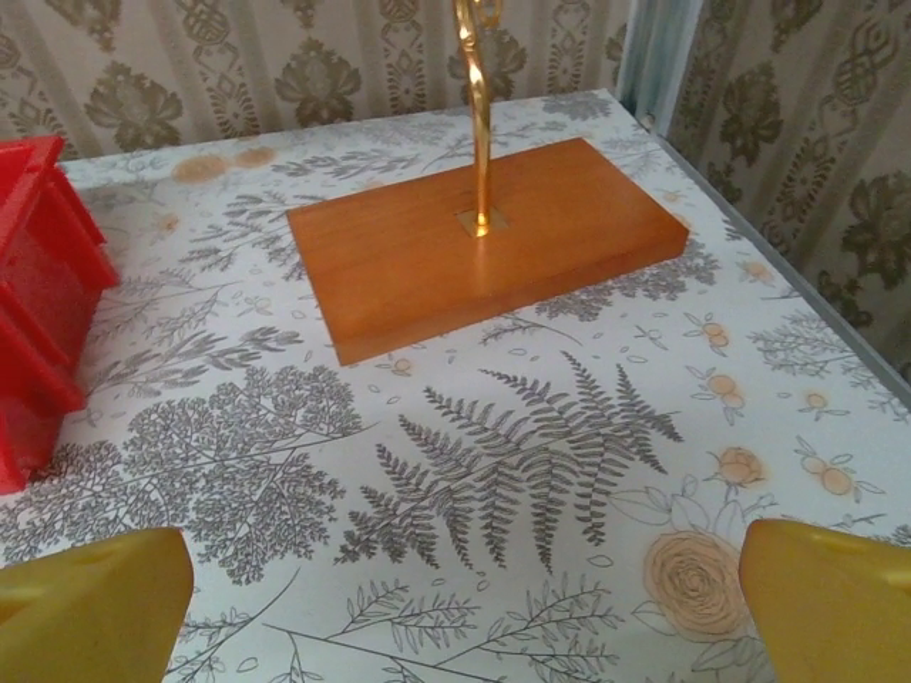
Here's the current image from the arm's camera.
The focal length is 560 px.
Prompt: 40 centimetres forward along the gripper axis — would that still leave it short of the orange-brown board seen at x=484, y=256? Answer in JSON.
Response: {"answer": false}

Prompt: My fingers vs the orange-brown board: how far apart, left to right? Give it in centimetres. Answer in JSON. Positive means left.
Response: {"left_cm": -1.5}

